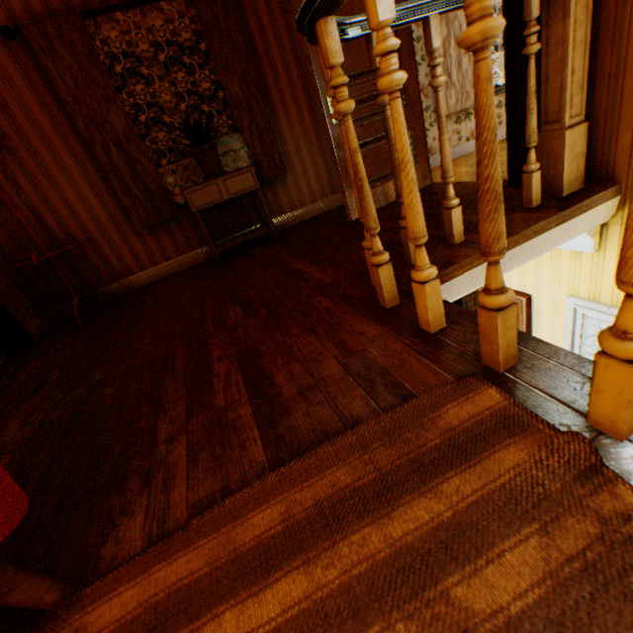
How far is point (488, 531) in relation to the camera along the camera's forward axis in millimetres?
661

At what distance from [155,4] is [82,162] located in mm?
1724

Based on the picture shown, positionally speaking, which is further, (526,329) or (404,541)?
(526,329)

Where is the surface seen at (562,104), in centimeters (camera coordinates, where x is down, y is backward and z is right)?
(-134, -200, 155)

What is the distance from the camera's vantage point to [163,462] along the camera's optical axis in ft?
3.89

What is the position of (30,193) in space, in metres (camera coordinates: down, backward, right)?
(-1.30, -3.33, -3.01)

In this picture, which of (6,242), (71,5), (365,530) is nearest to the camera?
(365,530)

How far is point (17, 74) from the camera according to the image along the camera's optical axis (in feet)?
9.87

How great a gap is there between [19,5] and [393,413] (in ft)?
15.4

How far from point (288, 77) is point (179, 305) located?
10.1ft

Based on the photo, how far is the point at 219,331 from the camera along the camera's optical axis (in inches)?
81.2

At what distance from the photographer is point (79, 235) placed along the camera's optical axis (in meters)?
3.61

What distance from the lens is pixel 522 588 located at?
0.58 m

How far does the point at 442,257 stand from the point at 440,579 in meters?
1.71

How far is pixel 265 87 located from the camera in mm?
3766

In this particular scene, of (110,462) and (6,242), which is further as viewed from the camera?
(6,242)

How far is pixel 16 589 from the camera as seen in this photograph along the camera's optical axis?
748 mm

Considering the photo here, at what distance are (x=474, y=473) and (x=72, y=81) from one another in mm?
4464

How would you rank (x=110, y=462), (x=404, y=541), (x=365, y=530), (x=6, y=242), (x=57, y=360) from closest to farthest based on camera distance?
(x=404, y=541) < (x=365, y=530) < (x=110, y=462) < (x=57, y=360) < (x=6, y=242)

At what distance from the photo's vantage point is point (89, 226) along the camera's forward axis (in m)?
3.61

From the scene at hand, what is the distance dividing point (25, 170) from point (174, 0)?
91.2 inches

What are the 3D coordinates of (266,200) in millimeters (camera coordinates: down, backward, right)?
(-1542, -4199, -663)

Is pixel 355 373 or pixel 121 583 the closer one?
pixel 121 583
